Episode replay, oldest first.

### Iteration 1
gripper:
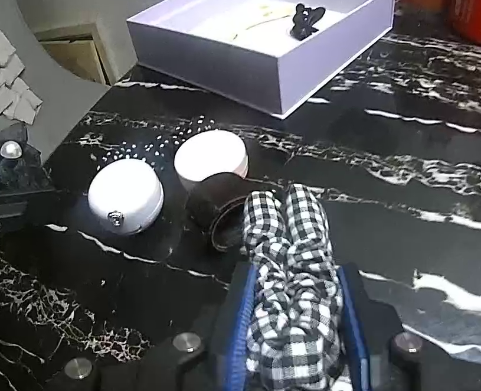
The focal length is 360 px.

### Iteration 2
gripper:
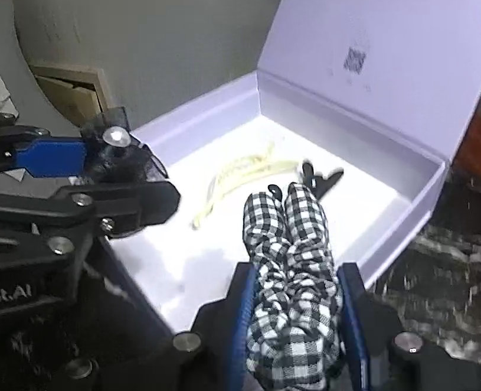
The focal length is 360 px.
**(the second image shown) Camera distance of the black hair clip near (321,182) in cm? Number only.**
29.9


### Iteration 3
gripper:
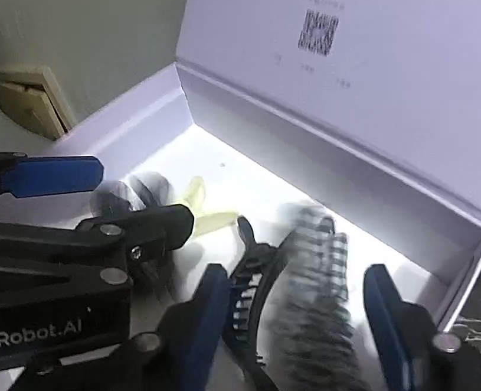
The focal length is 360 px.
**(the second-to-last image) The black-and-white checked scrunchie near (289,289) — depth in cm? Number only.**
10.9


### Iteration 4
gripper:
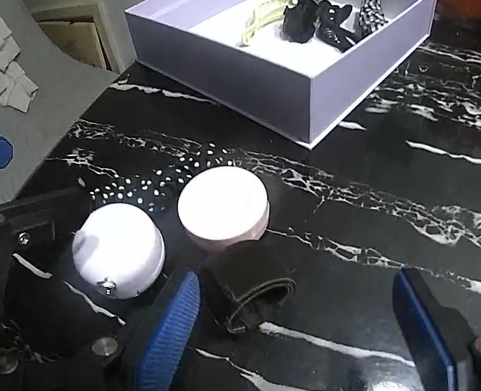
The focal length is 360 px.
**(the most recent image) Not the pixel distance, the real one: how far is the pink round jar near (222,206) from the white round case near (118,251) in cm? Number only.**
6.2

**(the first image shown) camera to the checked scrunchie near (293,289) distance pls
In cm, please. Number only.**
10.8

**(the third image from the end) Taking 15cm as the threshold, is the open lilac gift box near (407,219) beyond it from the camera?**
yes

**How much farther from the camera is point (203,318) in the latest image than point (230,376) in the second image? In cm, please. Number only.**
11.3

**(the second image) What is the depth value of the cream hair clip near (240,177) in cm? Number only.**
33.6

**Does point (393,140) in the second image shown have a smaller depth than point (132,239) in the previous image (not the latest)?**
no

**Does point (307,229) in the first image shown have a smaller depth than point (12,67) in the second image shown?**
yes

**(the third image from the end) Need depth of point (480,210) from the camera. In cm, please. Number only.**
27.9

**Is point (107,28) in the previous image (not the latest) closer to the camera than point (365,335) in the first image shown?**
no

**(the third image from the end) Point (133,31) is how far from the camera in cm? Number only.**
66.0

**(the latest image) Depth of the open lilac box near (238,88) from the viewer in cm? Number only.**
26.0

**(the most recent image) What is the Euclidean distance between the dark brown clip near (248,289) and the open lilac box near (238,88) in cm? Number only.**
16.3

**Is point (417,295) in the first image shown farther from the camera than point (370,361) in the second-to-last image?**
yes

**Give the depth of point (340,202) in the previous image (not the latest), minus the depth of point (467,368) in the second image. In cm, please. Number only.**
13.0

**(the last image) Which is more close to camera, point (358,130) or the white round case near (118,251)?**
white round case near (118,251)

